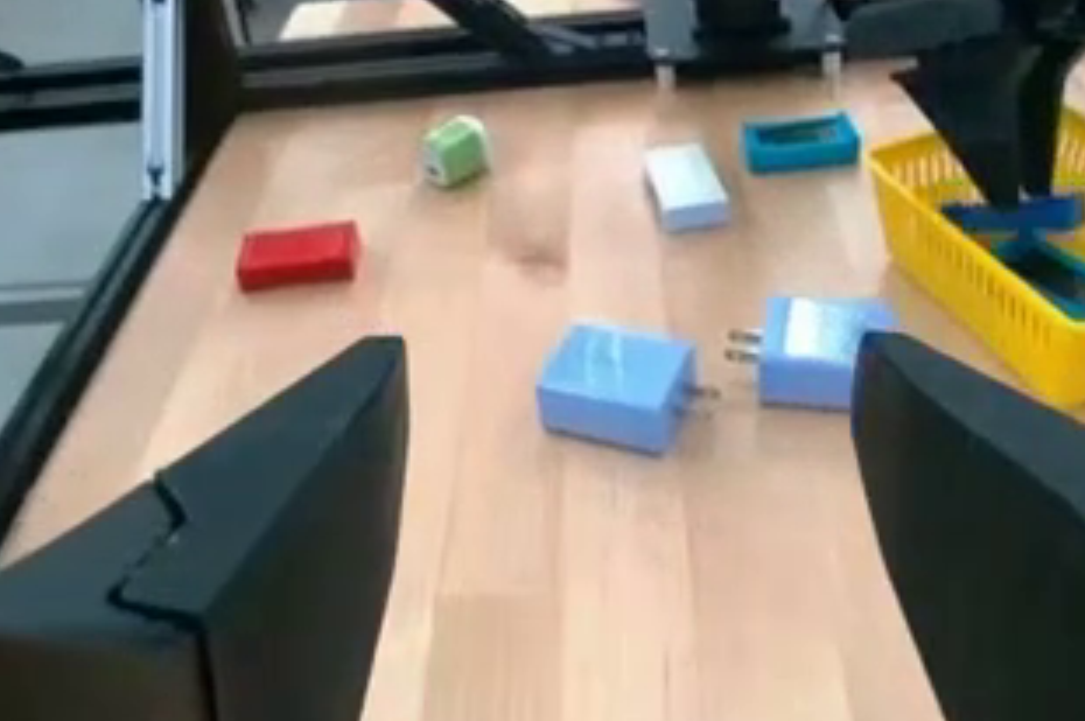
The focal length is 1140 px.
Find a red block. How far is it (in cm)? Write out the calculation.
Location: (306, 253)
Edges: (240, 263), (358, 249)
Apparent span = sqrt((358 - 240)^2 + (263 - 249)^2) = 119 px
Actual span ≈ 6.3 cm
Depth = focal length * actual span / apparent span = 1140 * 6.3 / 119 = 60.4 cm
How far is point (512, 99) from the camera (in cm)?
75.7
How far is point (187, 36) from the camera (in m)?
0.74
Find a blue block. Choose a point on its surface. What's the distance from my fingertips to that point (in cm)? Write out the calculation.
Where the fingertips would meet: at (649, 388), depth ≈ 10.9 cm
Blue block: at (617, 379), depth ≈ 47.3 cm
Forward = object depth - fingertip depth = 47.3 - 10.9 = 36.4 cm
Right of the fingertips ≈ 2.2 cm
Down from the fingertips ≈ 5.8 cm
Total distance = sqrt(forward^2 + right^2 + down^2) = sqrt(36.4^2 + 2.2^2 + 5.8^2) = 36.9 cm
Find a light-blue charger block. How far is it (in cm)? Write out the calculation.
Location: (810, 337)
Edges: (826, 299), (826, 407)
Apparent span = 407 - 299 = 108 px
Actual span ≈ 4.7 cm
Depth = focal length * actual span / apparent span = 1140 * 4.7 / 108 = 49.6 cm
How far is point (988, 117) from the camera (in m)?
0.49
